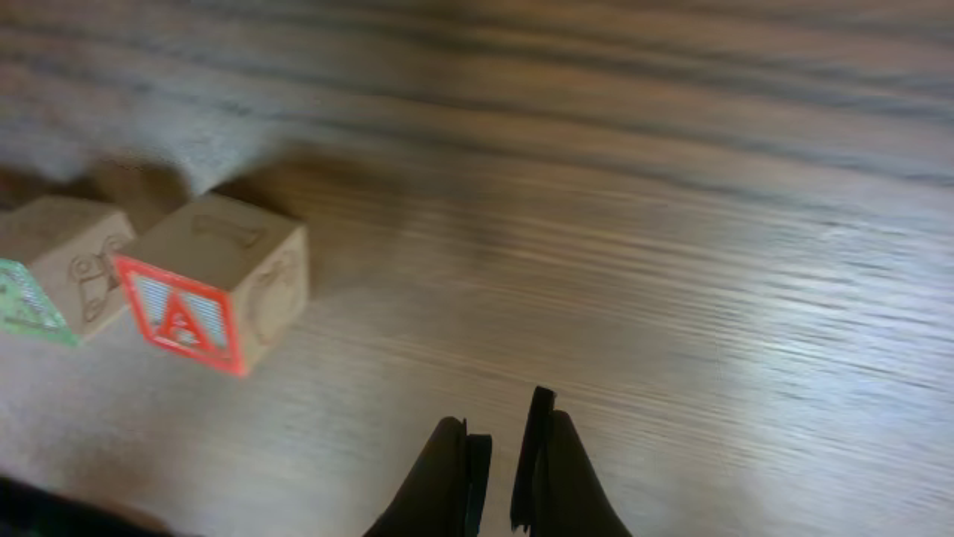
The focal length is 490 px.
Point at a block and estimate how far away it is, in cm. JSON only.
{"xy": [213, 270], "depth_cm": 10.9}
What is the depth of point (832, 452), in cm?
12.3
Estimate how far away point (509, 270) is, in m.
0.12
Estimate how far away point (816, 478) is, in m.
0.13
